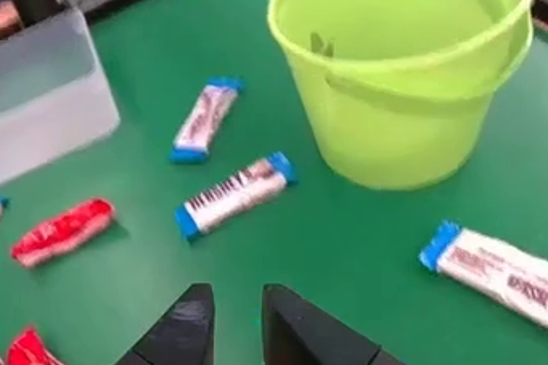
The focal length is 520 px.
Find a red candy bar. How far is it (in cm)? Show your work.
Position in the image: (63, 232)
Edges: (13, 258), (112, 208)
Size in pixels = sqrt((112 - 13)^2 + (258 - 208)^2) = 111 px
Physical size: about 8.4 cm
Depth = focal length * physical size / size in pixels = 520 * 8.4 / 111 = 39.4 cm
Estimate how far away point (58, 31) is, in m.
0.505
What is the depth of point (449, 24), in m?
0.357
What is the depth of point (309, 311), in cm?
9.1
